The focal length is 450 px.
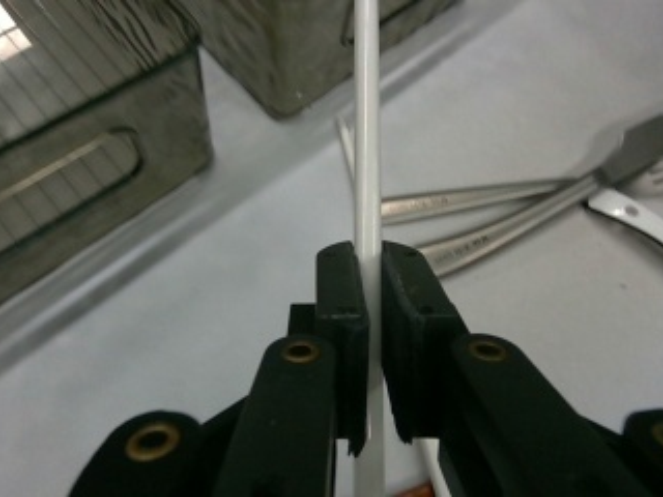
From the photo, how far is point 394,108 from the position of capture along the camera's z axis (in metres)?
0.237

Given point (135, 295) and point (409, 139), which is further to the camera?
point (409, 139)

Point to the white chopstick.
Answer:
(365, 125)

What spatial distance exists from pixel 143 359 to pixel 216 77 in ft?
0.465

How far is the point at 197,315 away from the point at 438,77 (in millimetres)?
179

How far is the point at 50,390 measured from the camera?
17.2 cm

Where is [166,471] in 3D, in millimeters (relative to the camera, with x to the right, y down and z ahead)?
(-19, 26, 51)

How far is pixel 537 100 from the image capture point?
0.253 m

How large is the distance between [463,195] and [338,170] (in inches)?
2.48

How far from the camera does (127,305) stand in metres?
0.187

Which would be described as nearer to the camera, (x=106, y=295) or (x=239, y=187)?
(x=106, y=295)

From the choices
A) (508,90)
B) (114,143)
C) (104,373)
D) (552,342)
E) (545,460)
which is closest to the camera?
(545,460)

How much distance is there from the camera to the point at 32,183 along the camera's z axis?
0.138 m

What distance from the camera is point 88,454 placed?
0.167m

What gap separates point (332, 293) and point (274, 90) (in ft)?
0.481

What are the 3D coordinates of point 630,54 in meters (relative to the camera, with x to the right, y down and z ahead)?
(0.184, -0.119, 0.275)

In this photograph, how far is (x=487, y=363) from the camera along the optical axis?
0.068m

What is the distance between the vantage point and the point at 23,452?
0.539ft
